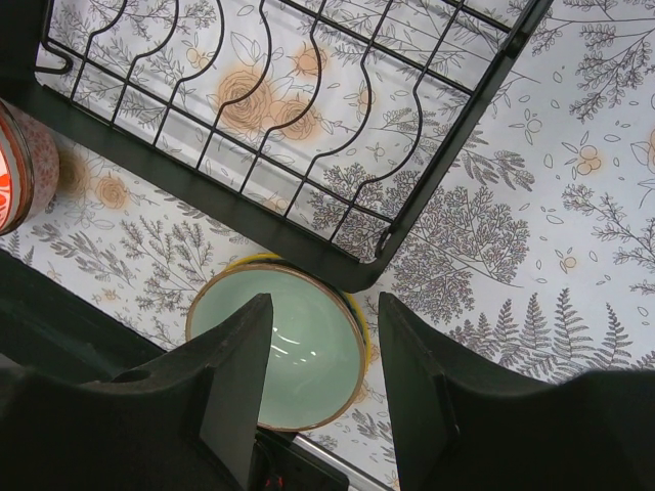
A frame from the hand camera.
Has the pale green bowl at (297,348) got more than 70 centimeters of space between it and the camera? No.
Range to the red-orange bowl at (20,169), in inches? 10.6 inches.
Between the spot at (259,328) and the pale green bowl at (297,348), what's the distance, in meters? 0.175 meters.
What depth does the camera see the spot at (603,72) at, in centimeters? 23.2 centimeters.
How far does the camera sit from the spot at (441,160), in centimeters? 24.0 centimeters.
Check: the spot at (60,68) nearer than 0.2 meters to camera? No.
